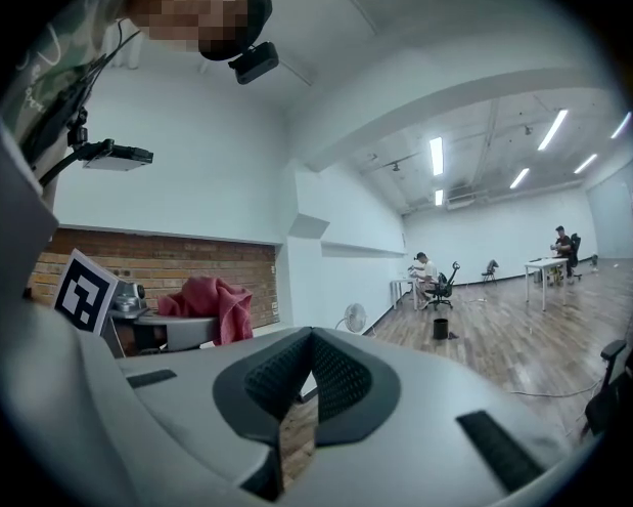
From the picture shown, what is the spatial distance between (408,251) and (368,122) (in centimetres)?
510.6

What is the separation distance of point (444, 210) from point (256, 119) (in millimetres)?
5798

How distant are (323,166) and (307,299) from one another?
120.9cm

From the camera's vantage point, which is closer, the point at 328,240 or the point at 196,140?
the point at 196,140

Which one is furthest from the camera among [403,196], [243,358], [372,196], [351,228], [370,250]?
[403,196]

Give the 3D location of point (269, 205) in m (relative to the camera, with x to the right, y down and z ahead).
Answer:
(-0.377, -0.386, 1.173)

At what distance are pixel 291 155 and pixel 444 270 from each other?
17.931 ft

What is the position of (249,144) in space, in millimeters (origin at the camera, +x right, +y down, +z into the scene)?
(-567, -915, 1071)

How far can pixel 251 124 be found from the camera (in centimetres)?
109.3

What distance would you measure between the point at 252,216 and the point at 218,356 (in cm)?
111.9

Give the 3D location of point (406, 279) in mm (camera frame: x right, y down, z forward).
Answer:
(2176, 626, 3425)

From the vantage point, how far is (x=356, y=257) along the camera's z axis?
2426 mm

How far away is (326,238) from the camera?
1.631 m

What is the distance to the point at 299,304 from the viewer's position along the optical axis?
118.6 centimetres

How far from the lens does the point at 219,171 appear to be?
2.883ft

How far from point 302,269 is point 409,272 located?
10.840 ft

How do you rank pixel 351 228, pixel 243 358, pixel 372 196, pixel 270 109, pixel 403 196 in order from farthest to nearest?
1. pixel 403 196
2. pixel 372 196
3. pixel 351 228
4. pixel 270 109
5. pixel 243 358

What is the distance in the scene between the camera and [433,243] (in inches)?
176.58

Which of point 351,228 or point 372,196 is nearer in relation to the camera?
point 351,228

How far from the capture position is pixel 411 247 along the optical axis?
16.175ft

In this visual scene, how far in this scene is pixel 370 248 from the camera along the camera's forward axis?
2.531 meters

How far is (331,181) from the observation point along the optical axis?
1915mm

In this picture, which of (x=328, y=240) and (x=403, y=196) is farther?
(x=403, y=196)
